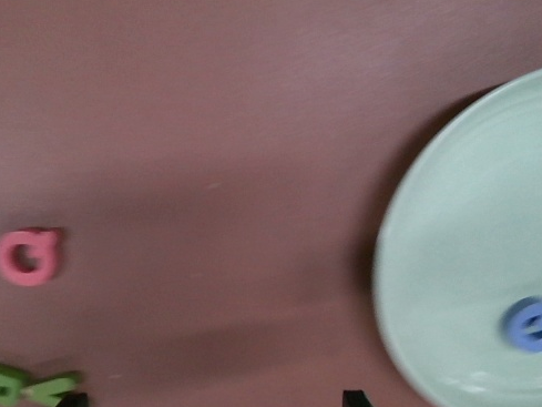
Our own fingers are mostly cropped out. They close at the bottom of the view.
The gap between the jaw tips and the green plate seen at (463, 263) is about 159 mm.
The blue letter is positioned to the gripper's right.
For the arm to point straight at the blue letter, its up/down shift in the gripper's own frame is 5 mm up.
